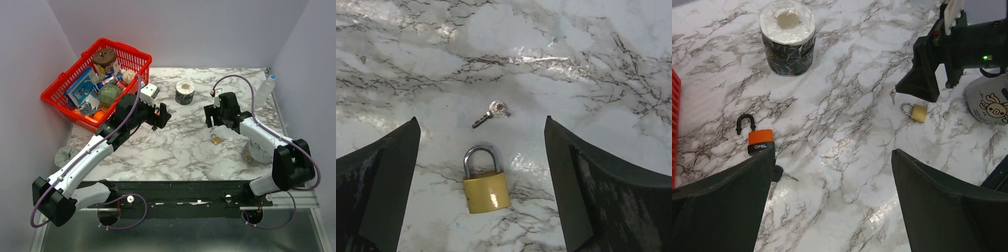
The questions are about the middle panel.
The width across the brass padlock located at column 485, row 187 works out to 36 mm.
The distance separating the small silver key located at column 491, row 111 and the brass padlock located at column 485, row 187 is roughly 65 mm.
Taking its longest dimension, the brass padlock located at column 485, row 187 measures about 56 mm.
